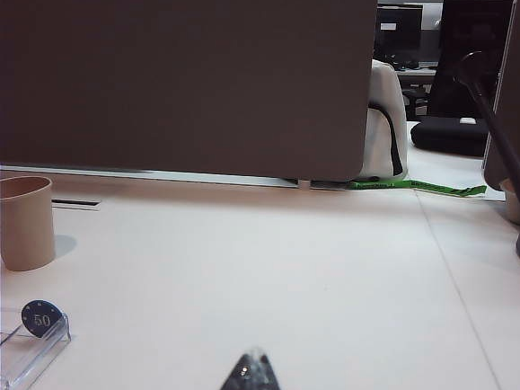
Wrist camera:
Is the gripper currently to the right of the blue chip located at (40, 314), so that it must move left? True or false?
true
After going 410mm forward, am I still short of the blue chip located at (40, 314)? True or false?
false
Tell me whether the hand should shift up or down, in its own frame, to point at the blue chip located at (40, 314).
down
